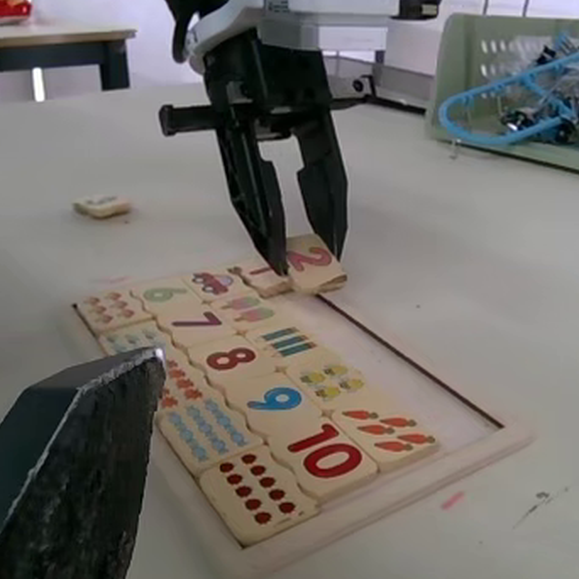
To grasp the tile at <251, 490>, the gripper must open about 0.028 m.
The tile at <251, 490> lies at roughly 0.221 m from the camera.
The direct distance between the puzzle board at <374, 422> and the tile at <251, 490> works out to 0.057 m.
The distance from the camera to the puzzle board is 0.254 m.
